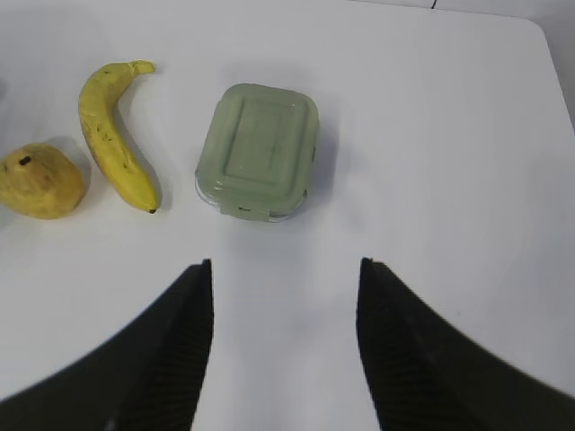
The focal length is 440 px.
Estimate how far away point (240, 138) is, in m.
0.420
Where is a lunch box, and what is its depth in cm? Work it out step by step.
Position in the image: (258, 148)
Edges: (205, 141), (311, 164)
Apparent size = sqrt((311 - 205)**2 + (164 - 141)**2) = 108 px
Actual size ~ 10.3 cm
Depth = focal length * actual size / apparent size = 440 * 10.3 / 108 = 42.0 cm
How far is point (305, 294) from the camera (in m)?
0.412
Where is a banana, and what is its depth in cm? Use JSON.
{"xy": [116, 132], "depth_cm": 44.4}
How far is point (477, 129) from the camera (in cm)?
51.5
